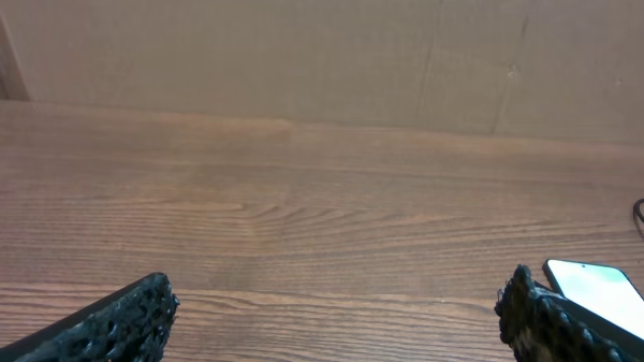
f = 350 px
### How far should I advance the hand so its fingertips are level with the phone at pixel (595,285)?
17.2 centimetres.

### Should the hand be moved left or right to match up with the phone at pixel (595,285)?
Right.

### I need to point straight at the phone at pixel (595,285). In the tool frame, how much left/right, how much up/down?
Right 23.5 centimetres; down 16.7 centimetres.

